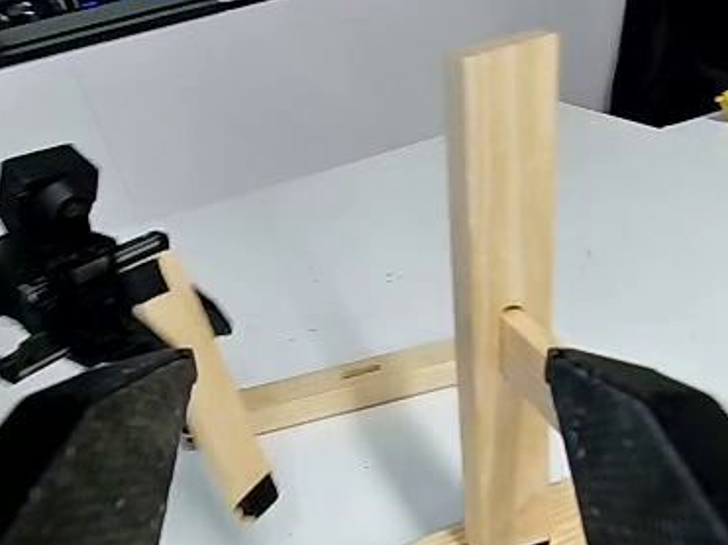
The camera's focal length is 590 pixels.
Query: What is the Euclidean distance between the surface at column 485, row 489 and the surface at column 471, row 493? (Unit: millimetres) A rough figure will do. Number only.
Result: 9
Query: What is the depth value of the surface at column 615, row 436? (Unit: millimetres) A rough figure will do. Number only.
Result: 76
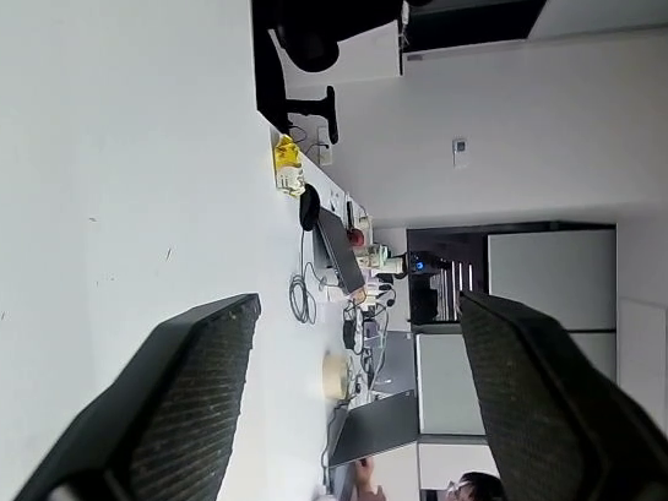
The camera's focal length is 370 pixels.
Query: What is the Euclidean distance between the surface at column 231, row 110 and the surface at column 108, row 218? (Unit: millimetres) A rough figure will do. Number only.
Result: 268
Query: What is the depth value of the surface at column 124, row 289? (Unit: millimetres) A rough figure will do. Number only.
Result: 298
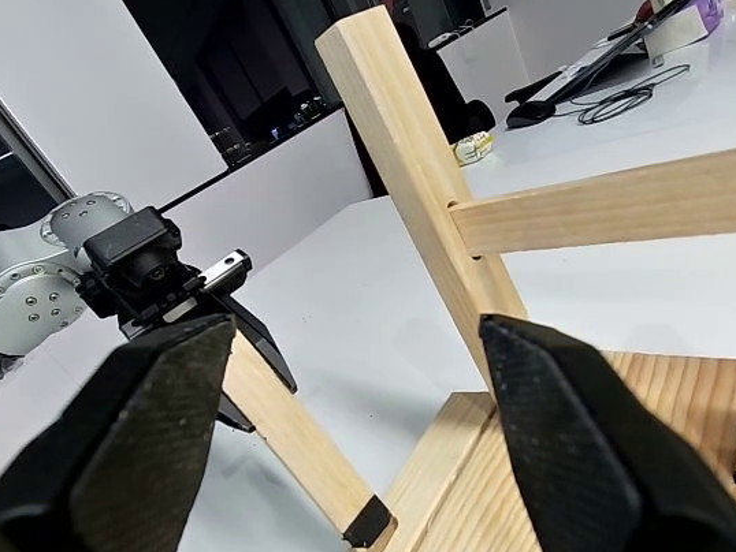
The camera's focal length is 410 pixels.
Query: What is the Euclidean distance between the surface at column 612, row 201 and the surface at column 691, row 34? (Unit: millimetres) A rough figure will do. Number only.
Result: 867
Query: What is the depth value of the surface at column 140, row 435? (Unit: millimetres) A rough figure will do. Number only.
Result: 63
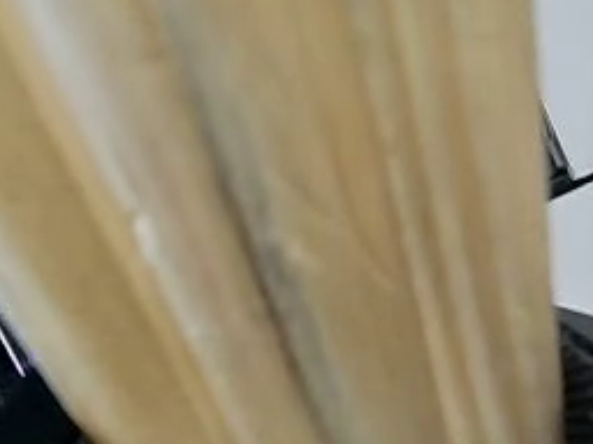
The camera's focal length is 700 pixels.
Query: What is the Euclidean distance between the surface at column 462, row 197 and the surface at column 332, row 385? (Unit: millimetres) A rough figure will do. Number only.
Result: 19
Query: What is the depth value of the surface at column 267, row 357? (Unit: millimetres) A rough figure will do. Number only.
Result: 58
